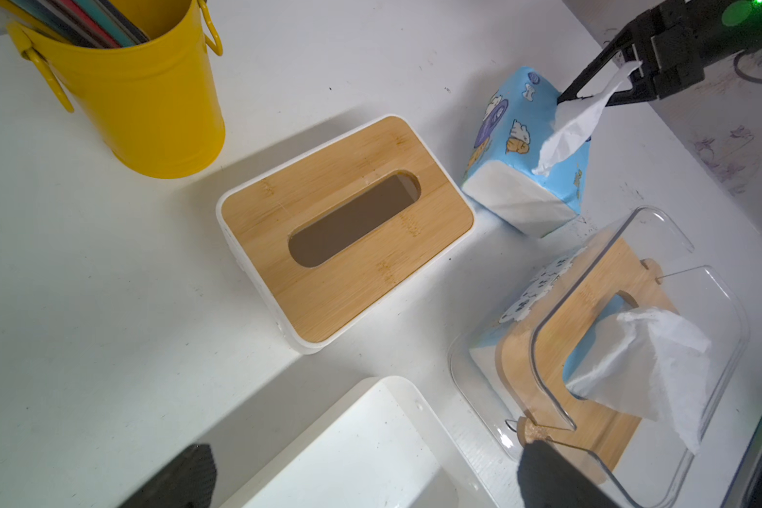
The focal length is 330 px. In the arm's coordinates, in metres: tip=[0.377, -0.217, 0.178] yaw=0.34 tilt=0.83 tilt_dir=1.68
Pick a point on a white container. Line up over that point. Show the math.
White container: at (370, 493)
Spot straight below the gripper: (315, 418)
Error right in the picture ≈ 0.044 m
Error up in the picture ≈ -0.050 m
Picture right, in the arm's axes = (cos(yaw), sin(yaw)) = (cos(0.34), sin(0.34)) = (0.943, 0.333)
Picture up, in the arm's axes = (-sin(yaw), cos(yaw)) = (-0.333, 0.943)
Move = error right × picture right + error up × picture up = 0.044 × (0.943, 0.333) + (-0.050) × (-0.333, 0.943) = (0.058, -0.032) m
Target = tip + move = (0.377, -0.217) + (0.058, -0.032) = (0.435, -0.249) m
Length of the move = √(0.058² + (-0.032)²) = 0.066 m
Lined up before the move (within 0.02 m)? 0.066 ≥ 0.02, so no
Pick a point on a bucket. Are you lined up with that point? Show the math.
Bucket: at (143, 91)
Spot straight below the gripper: (315, 418)
Error right in the picture ≈ -0.119 m
Error up in the picture ≈ 0.178 m
Picture right, in the arm's axes = (cos(yaw), sin(yaw)) = (cos(0.34), sin(0.34)) = (0.943, 0.333)
Picture up, in the arm's axes = (-sin(yaw), cos(yaw)) = (-0.333, 0.943)
Move = error right × picture right + error up × picture up = -0.119 × (0.943, 0.333) + 0.178 × (-0.333, 0.943) = (-0.171, 0.128) m
Target = tip + move = (0.377, -0.217) + (-0.171, 0.128) = (0.206, -0.089) m
Length of the move = √((-0.171)² + 0.128²) = 0.214 m
Lined up (within 0.02 m)? 0.214 ≥ 0.02, so no
